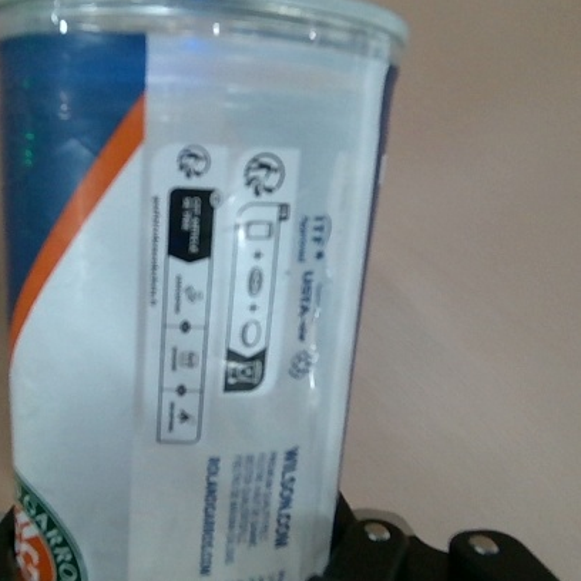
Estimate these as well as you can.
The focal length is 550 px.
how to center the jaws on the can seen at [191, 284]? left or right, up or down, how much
Right 5 mm / up 66 mm.

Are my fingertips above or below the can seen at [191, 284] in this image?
Below.

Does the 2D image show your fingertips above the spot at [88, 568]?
Yes.

